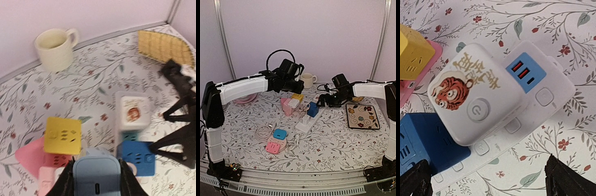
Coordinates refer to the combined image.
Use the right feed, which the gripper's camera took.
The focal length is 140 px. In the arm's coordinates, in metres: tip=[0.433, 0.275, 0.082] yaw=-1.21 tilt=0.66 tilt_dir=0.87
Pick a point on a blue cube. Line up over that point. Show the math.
Blue cube: at (425, 143)
Spot straight below the gripper: (503, 153)
Error right in the picture ~ -0.049 m
Error up in the picture ~ 0.016 m
Picture right, in the arm's axes = (cos(yaw), sin(yaw)) = (cos(-1.21), sin(-1.21)) = (0.353, -0.936)
Picture up, in the arm's axes = (-sin(yaw), cos(yaw)) = (0.936, 0.353)
Move = error right * picture right + error up * picture up = -0.049 * (0.353, -0.936) + 0.016 * (0.936, 0.353) = (-0.002, 0.052) m
Goal = tip + move = (0.433, 0.275) + (-0.002, 0.052) = (0.431, 0.327) m
Distance to move = sqrt((-0.002)**2 + 0.052**2) = 0.052 m
Already lined up (within 0.02 m)? 0.052 >= 0.02, so no
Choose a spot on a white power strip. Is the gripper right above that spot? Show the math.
White power strip: at (535, 102)
Spot straight below the gripper: (503, 153)
Error right in the picture ~ 0.033 m
Error up in the picture ~ 0.050 m
Picture right, in the arm's axes = (cos(yaw), sin(yaw)) = (cos(-1.21), sin(-1.21)) = (0.353, -0.936)
Picture up, in the arm's axes = (-sin(yaw), cos(yaw)) = (0.936, 0.353)
Move = error right * picture right + error up * picture up = 0.033 * (0.353, -0.936) + 0.050 * (0.936, 0.353) = (0.058, -0.013) m
Goal = tip + move = (0.433, 0.275) + (0.058, -0.013) = (0.491, 0.262) m
Distance to move = sqrt(0.058**2 + (-0.013)**2) = 0.059 m
Lined up (within 0.02 m)? 0.059 >= 0.02, so no
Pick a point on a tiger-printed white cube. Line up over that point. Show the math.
Tiger-printed white cube: at (474, 98)
Spot straight below the gripper: (503, 153)
Error right in the picture ~ -0.002 m
Error up in the picture ~ 0.050 m
Picture right, in the arm's axes = (cos(yaw), sin(yaw)) = (cos(-1.21), sin(-1.21)) = (0.353, -0.936)
Picture up, in the arm's axes = (-sin(yaw), cos(yaw)) = (0.936, 0.353)
Move = error right * picture right + error up * picture up = -0.002 * (0.353, -0.936) + 0.050 * (0.936, 0.353) = (0.046, 0.020) m
Goal = tip + move = (0.433, 0.275) + (0.046, 0.020) = (0.479, 0.295) m
Distance to move = sqrt(0.046**2 + 0.020**2) = 0.050 m
Already lined up (within 0.02 m)? 0.050 >= 0.02, so no
